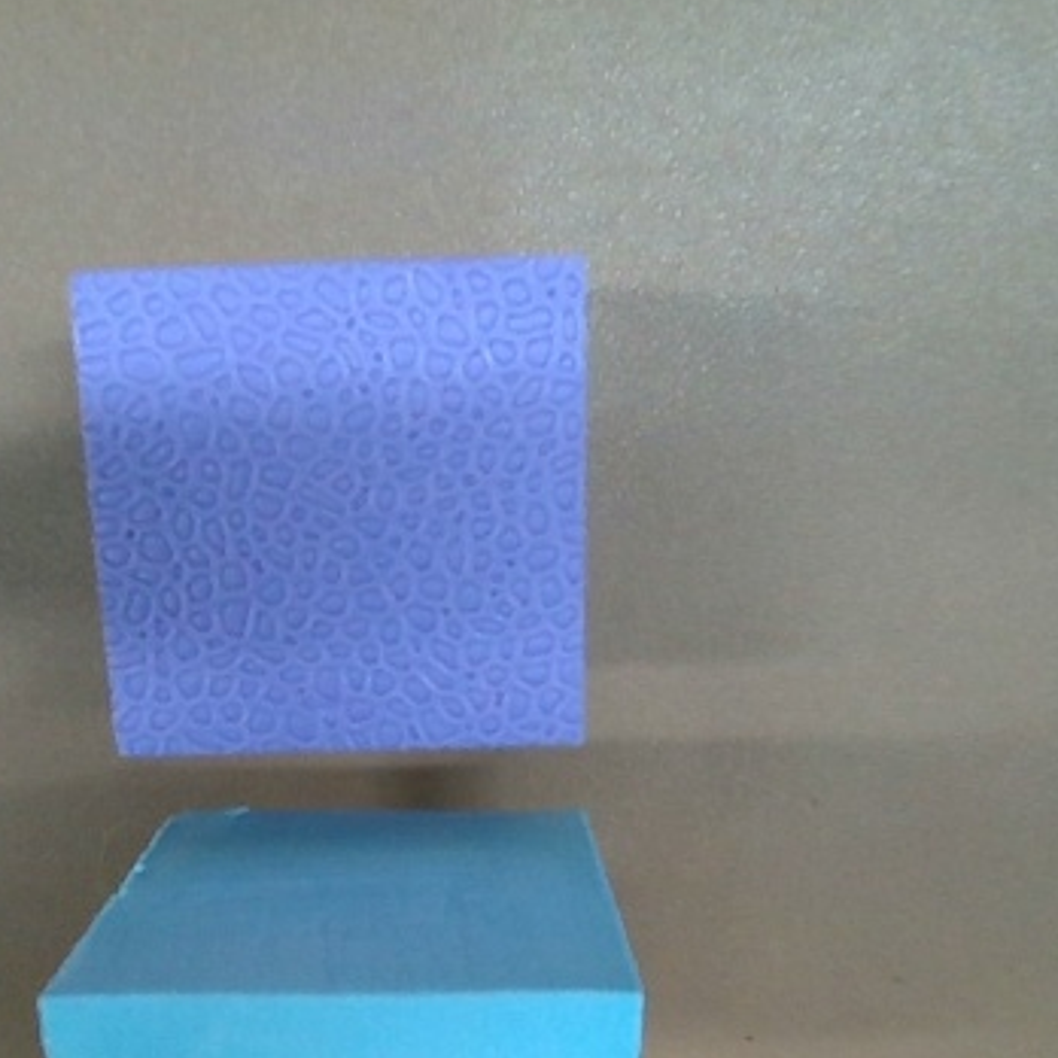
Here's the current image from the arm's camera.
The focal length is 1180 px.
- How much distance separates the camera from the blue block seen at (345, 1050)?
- 11.7 cm or so.
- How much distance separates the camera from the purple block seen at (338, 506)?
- 13.6 cm or so.
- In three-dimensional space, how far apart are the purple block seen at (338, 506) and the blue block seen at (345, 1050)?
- Roughly 6.0 cm.
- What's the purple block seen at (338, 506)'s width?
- The purple block seen at (338, 506): about 5.7 cm.
